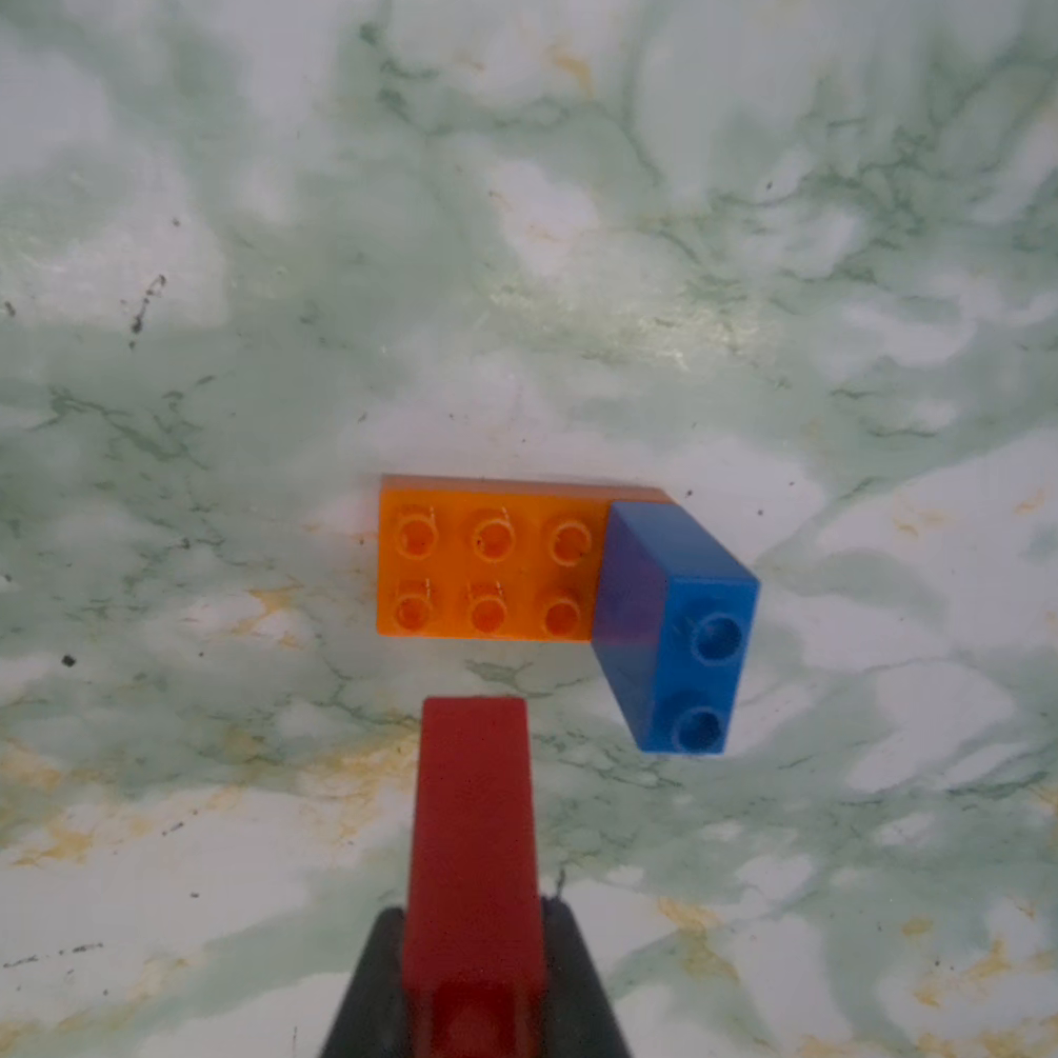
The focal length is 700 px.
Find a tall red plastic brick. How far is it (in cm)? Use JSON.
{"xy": [471, 907], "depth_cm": 7.8}
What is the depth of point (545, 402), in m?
0.15
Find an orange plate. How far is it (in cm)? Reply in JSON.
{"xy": [492, 547], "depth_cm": 14.8}
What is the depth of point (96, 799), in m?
0.17
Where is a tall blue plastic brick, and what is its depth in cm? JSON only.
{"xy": [674, 604], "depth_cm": 11.6}
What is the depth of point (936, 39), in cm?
13.5
